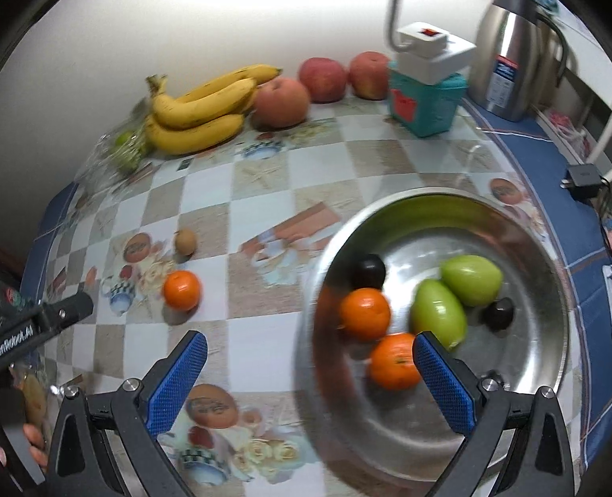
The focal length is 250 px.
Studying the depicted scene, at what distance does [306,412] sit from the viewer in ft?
0.493

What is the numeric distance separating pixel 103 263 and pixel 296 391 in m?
0.299

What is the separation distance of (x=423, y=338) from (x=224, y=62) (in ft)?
1.482

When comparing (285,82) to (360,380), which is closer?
(360,380)

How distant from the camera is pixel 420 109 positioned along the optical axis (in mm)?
225

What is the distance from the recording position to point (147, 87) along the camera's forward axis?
30.9 cm

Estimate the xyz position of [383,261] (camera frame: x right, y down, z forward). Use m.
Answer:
(0.063, 0.010, 0.193)

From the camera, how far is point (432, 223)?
19.3 centimetres

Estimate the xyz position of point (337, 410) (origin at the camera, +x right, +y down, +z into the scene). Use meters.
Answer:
(0.020, 0.103, 0.130)

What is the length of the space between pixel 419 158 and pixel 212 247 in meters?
0.242

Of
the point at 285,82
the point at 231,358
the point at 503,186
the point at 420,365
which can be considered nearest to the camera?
the point at 420,365

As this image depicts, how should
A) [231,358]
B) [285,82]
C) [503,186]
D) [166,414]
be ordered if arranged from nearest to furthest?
[166,414]
[231,358]
[503,186]
[285,82]

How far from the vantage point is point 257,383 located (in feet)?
0.543

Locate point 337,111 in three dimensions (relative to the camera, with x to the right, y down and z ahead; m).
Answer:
(0.044, -0.194, 0.303)

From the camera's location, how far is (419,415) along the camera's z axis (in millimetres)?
135

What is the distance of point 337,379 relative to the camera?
0.148 m

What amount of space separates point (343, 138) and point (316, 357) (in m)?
0.241

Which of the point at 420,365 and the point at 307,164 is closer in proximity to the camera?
the point at 420,365

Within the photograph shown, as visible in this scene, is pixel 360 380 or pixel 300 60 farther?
pixel 300 60

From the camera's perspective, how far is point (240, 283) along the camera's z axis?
20.5cm

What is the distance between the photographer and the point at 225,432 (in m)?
0.147

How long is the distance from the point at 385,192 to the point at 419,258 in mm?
74

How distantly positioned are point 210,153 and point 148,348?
0.825 feet
